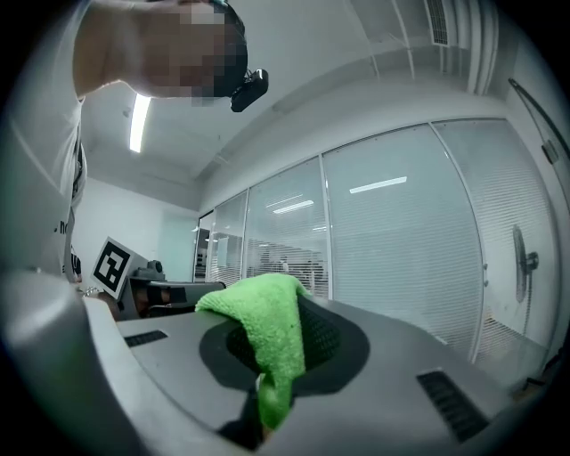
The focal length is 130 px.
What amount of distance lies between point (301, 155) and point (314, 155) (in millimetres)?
180

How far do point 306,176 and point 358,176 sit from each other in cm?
49.9

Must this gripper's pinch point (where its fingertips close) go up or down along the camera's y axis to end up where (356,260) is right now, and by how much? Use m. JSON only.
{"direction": "down", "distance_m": 0.176}

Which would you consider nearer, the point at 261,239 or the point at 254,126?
the point at 261,239

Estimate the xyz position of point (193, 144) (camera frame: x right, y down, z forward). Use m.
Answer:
(-1.823, -1.635, 2.078)

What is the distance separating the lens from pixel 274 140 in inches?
68.64

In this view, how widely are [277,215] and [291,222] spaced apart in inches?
8.28

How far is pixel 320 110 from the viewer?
1.346 meters

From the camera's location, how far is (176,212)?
101.18 inches

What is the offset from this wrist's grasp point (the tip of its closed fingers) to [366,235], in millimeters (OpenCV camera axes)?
(567, -1, 762)

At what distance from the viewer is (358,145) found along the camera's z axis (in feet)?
3.306

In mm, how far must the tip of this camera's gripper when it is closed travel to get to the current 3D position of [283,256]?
1173

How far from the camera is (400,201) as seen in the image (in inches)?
29.93

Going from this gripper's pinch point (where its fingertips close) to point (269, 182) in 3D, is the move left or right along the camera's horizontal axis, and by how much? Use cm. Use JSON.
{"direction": "left", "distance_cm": 20.9}

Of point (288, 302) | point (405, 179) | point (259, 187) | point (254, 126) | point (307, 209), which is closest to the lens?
point (288, 302)

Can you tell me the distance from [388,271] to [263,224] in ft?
4.119

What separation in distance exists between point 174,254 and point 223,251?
1582mm

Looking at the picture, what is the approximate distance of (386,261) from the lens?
757 mm

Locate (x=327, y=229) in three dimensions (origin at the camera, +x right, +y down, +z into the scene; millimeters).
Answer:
(322, 9, 1049)

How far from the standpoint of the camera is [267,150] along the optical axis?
178.8 cm

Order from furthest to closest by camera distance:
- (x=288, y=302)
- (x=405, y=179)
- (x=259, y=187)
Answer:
(x=259, y=187) → (x=405, y=179) → (x=288, y=302)

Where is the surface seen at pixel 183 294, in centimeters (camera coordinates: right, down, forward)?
(-13.8, 8.8, 14.2)

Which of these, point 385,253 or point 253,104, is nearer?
point 385,253

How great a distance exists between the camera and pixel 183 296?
14.2cm

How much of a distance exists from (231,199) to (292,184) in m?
1.234

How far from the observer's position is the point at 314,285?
1.022m

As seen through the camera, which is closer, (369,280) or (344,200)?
(369,280)
